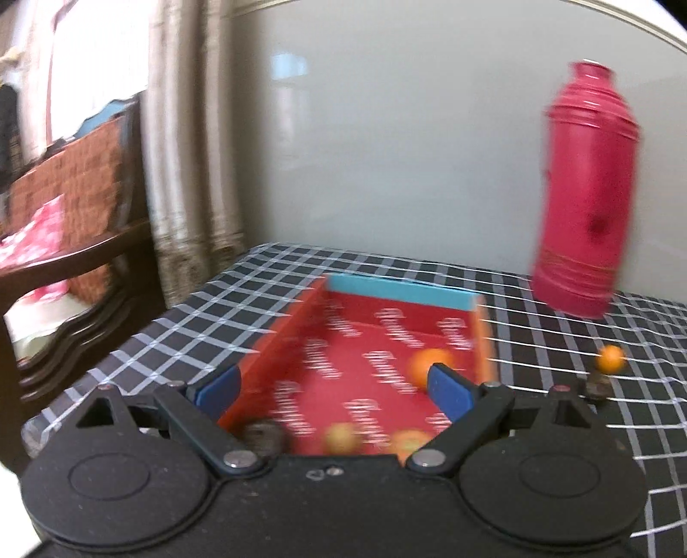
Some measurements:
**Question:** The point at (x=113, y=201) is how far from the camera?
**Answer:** Approximately 595 millimeters

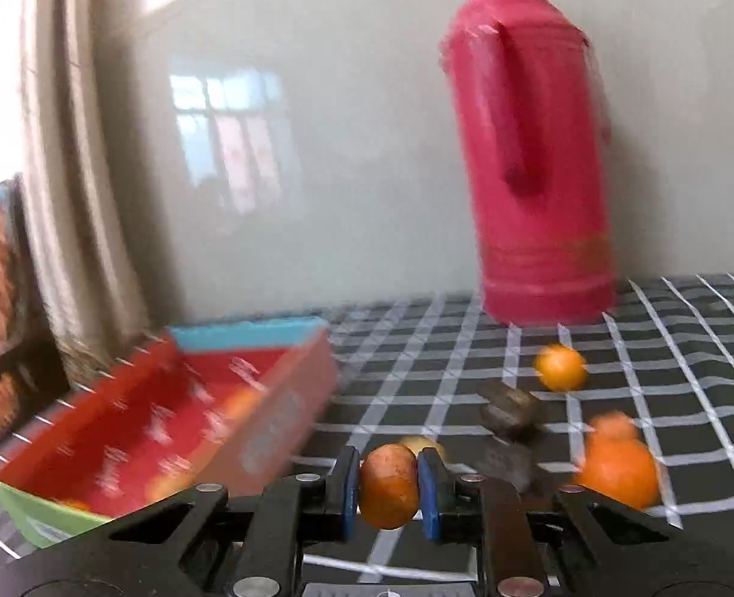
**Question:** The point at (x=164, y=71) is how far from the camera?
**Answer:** Approximately 632 millimeters

